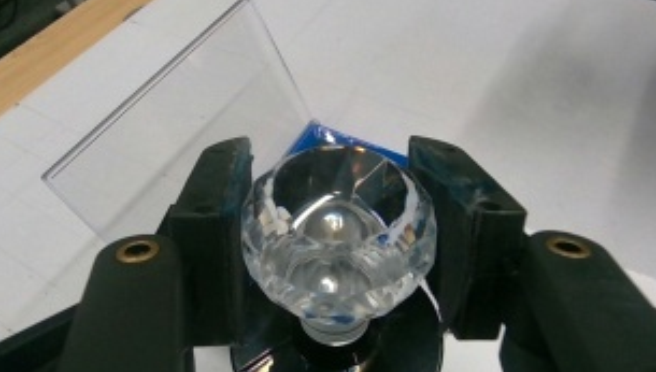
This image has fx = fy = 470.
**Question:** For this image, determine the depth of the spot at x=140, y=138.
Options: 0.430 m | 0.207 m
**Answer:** 0.207 m

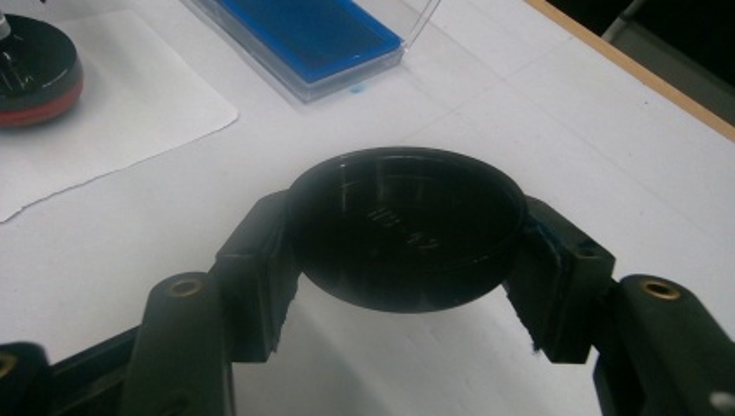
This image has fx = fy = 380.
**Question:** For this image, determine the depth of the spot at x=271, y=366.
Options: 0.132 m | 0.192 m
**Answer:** 0.132 m

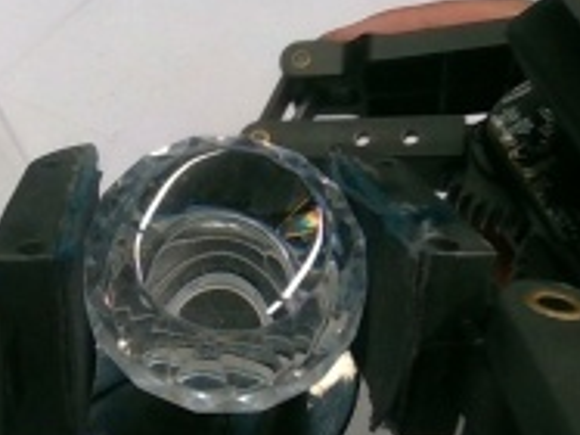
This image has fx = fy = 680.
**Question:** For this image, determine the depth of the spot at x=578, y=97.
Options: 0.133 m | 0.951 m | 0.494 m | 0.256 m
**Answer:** 0.133 m

